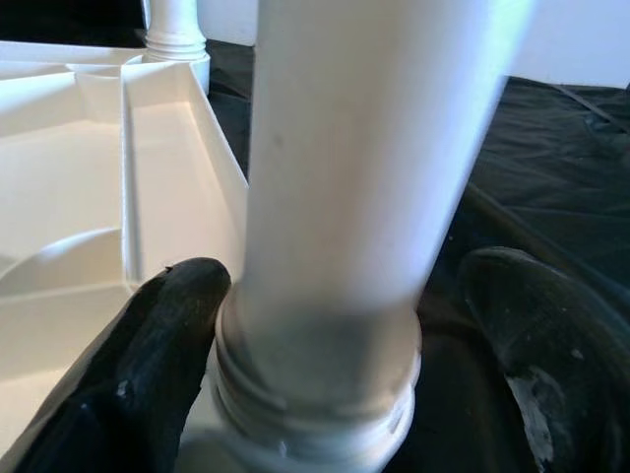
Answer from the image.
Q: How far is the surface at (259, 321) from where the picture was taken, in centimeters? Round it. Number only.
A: 7
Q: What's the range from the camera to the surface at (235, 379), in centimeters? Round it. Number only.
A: 8
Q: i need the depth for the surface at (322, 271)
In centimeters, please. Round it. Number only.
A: 6
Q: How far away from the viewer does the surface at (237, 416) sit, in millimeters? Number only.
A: 80
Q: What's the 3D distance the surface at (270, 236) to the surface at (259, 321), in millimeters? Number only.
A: 17
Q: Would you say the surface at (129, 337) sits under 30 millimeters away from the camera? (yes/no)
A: no
